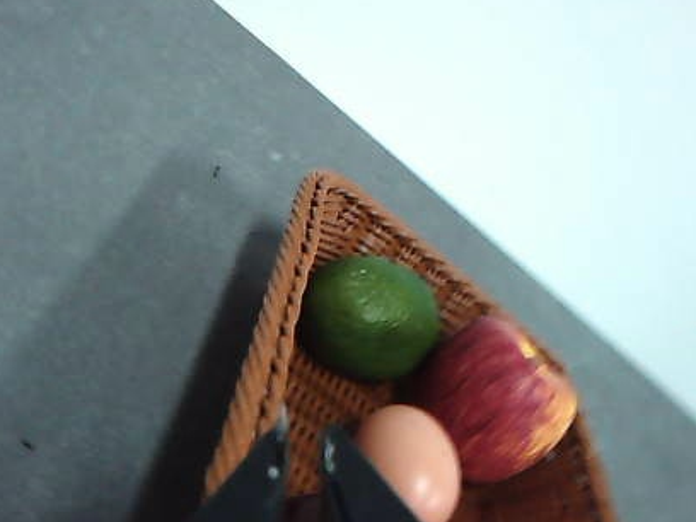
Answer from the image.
Query: Where along the depth axis is the point at (567, 507), counting from the camera? Reply in plain English.
Result: From where the picture was taken, the point at (567, 507) is about 0.371 m away.
Query: hey which is further back, the point at (335, 227) or the point at (637, 365)
Reply in plain English.
Result: Checking the point at (335, 227) against the point at (637, 365), the farther from the camera turns out to be the point at (637, 365).
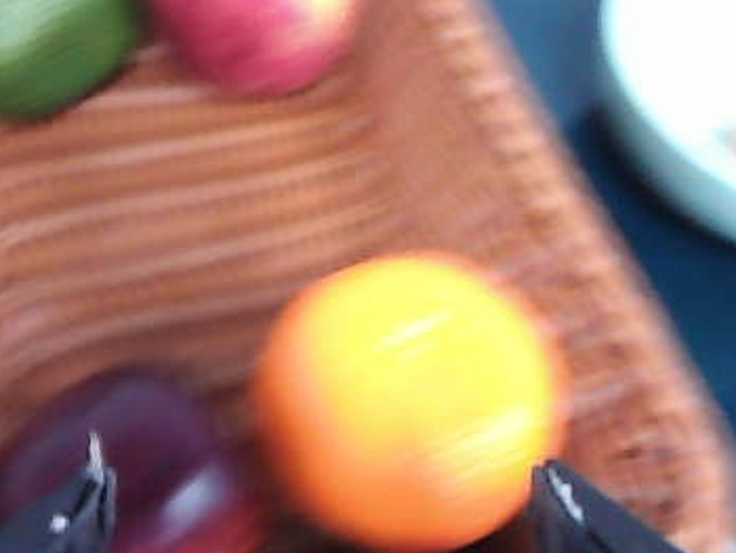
Query: Where along the depth axis is the point at (600, 438), counting from the camera? Reply in plain English.
Result: From where the picture was taken, the point at (600, 438) is about 0.258 m away.
Query: hey which is further back, the point at (589, 293) or the point at (455, 194)
Reply in plain English.
Result: Checking the point at (589, 293) against the point at (455, 194), the farther from the camera turns out to be the point at (455, 194).
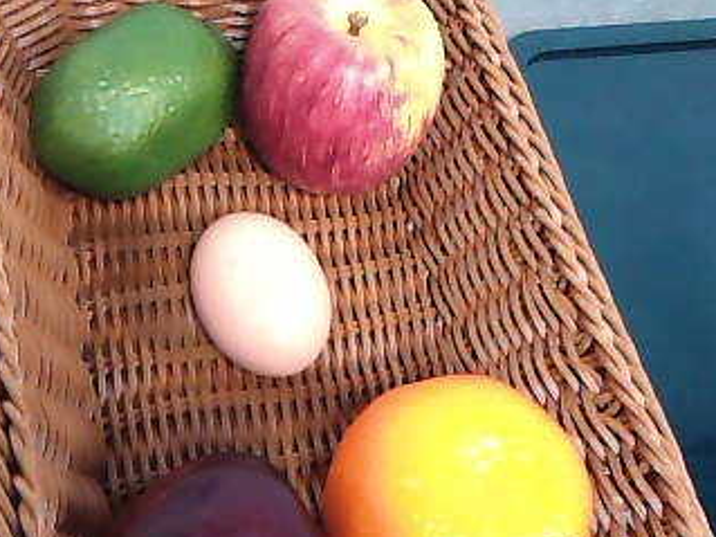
Query: Where along the depth axis is the point at (232, 308), counting from the camera? Reply in plain English.
Result: From where the picture was taken, the point at (232, 308) is about 0.324 m away.
Query: hey which is further back, the point at (438, 452) or the point at (492, 302)
Reply in plain English.
Result: Checking the point at (438, 452) against the point at (492, 302), the farther from the camera turns out to be the point at (492, 302).
